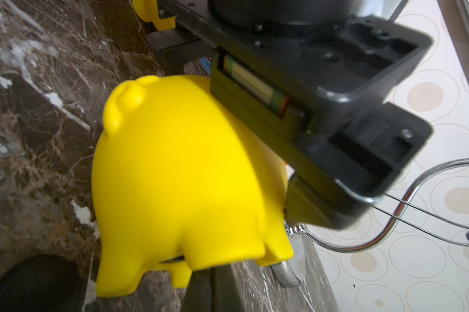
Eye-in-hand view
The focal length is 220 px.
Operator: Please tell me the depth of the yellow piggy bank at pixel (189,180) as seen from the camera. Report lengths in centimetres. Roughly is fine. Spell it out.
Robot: Eight centimetres.
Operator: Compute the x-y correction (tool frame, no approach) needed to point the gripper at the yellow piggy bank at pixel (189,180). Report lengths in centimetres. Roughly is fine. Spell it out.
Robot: Left by one centimetre; up by four centimetres.
